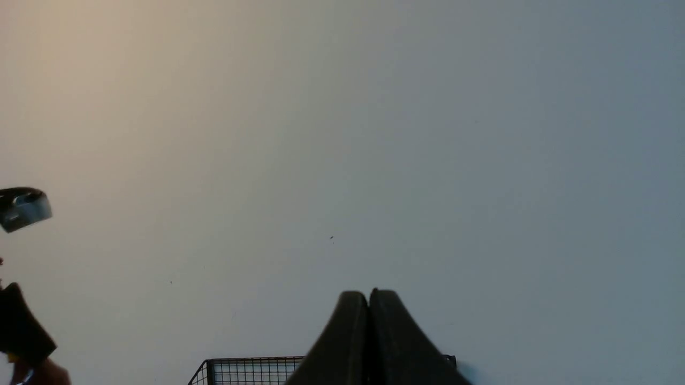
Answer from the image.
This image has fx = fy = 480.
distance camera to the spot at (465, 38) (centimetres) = 45.1
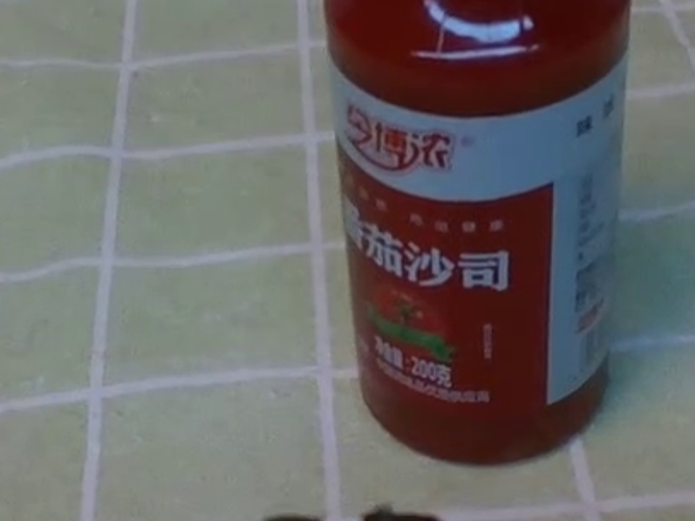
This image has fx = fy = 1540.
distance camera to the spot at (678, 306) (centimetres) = 32.3
